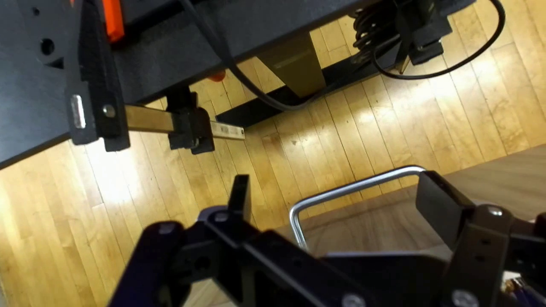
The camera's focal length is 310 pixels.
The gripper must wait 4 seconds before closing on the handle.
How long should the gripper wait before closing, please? 4 seconds
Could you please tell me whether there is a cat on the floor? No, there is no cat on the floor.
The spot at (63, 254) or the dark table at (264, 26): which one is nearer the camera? the dark table at (264, 26)
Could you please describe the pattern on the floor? Narrow wood planks with visible seams
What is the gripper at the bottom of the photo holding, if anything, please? The gripper does not appear to be holding anything.
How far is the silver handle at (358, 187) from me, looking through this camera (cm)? 22.9 centimeters
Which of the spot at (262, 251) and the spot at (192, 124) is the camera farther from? the spot at (192, 124)
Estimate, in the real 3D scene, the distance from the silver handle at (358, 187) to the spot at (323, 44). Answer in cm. 80.1 centimeters
